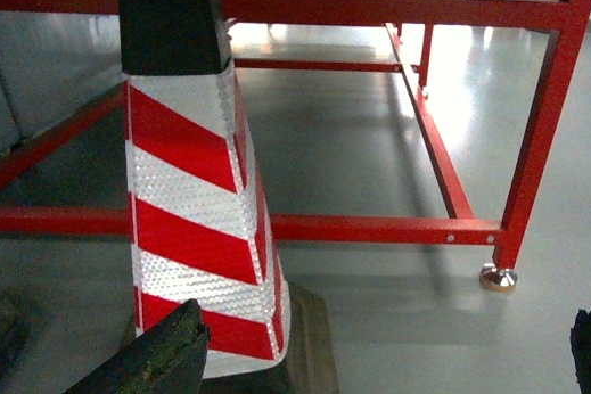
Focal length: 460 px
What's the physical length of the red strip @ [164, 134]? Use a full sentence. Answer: The longest side of the red strip @ [164, 134] is approximately 123mm.
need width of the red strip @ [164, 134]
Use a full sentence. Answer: From the image, the width of the red strip @ [164, 134] is estimated at 54mm.
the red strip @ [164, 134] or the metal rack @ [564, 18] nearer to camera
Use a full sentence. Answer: Of the red strip @ [164, 134] and the metal rack @ [564, 18], the camera is closer to the red strip.
